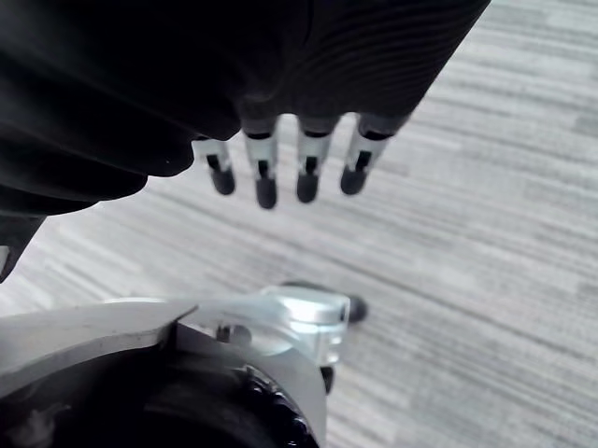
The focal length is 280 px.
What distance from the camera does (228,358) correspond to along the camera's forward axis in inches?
4.11

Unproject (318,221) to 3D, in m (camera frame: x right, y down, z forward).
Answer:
(0.056, -0.024, 0.594)

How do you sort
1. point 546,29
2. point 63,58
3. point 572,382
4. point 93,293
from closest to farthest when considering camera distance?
point 63,58
point 572,382
point 546,29
point 93,293

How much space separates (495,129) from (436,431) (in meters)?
0.54

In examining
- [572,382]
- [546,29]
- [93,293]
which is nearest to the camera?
[572,382]

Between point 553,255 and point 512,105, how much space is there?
28.0 cm

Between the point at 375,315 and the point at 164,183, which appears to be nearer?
the point at 375,315

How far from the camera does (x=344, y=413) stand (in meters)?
0.52

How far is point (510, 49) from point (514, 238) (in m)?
0.37

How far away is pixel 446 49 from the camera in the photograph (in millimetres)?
65

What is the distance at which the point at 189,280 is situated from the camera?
660 millimetres

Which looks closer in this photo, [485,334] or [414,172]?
[485,334]

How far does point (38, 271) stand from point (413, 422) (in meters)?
0.99

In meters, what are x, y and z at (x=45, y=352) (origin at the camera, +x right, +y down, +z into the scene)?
(-0.059, 0.029, 0.068)

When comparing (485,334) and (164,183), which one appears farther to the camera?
(164,183)

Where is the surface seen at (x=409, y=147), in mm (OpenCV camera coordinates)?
(235, -171, 566)

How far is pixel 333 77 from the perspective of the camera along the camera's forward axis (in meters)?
0.07

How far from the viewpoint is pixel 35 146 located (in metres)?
0.09

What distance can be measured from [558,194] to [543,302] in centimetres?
18.5

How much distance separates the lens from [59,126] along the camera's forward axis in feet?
0.18

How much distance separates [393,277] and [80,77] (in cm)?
54.4

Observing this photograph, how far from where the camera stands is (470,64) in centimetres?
56.0

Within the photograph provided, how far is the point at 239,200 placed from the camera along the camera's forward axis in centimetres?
65.7
